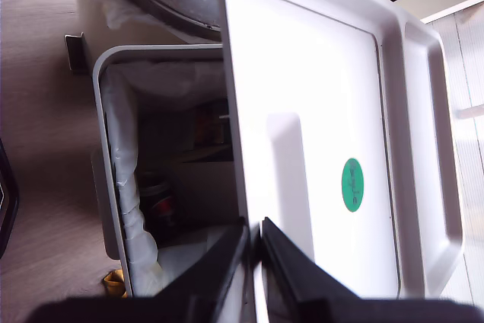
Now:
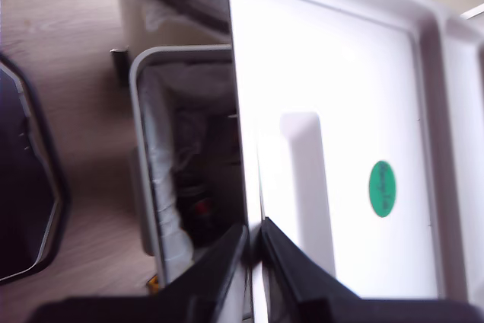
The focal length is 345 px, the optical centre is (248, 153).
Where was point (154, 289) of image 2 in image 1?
[111, 287]
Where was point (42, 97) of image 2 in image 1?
out of view
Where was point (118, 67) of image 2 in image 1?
[71, 56]
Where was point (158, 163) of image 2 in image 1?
[122, 164]
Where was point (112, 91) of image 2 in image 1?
[64, 81]
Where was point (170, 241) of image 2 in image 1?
[135, 244]
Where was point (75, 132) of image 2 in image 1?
[23, 124]
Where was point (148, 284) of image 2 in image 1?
[103, 282]
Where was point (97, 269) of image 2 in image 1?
[48, 267]
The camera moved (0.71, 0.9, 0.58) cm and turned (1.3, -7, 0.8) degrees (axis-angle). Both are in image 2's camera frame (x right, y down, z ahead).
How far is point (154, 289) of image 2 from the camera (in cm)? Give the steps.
Match in image 1: (111, 287)
Lens distortion: small
Without the rotation = (111, 287) rotated by (-1.3, 7, -0.8) degrees = (159, 292)
Shift in x = 159 - 154 = 5 px, too small to triangulate
Estimated depth ≈ 91.8 cm
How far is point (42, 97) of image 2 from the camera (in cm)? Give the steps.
Match in image 1: out of view, so can't triangulate
Estimated depth ≈ 83.3 cm
